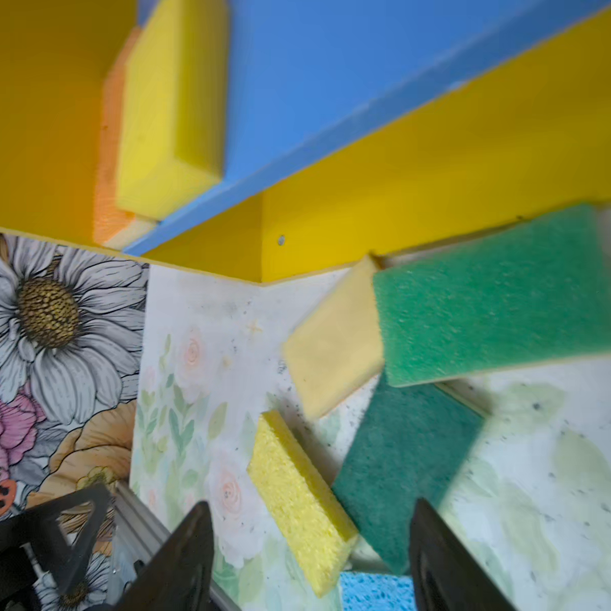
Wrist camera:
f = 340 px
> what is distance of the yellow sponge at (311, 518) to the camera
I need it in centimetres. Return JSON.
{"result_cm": 26.0}
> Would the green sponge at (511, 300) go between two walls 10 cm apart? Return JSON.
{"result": true}
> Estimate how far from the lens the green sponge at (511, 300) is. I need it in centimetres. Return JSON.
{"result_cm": 18.0}
